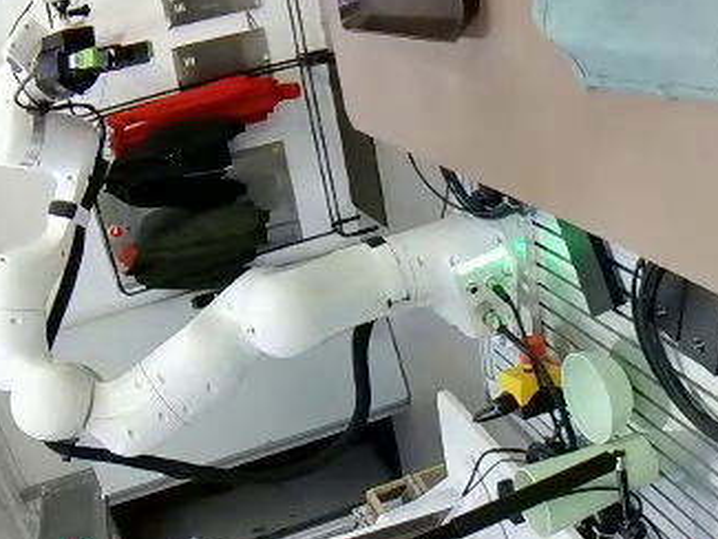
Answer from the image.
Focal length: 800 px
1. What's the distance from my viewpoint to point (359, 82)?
It's roughly 113.1cm from the lens.
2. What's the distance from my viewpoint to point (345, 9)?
It's roughly 104.7cm from the lens.
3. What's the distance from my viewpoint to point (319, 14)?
It's roughly 450.3cm from the lens.
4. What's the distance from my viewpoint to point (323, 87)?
It's roughly 460.4cm from the lens.
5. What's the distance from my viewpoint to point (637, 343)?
It's roughly 86.2cm from the lens.
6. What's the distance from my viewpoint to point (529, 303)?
It's roughly 109.4cm from the lens.
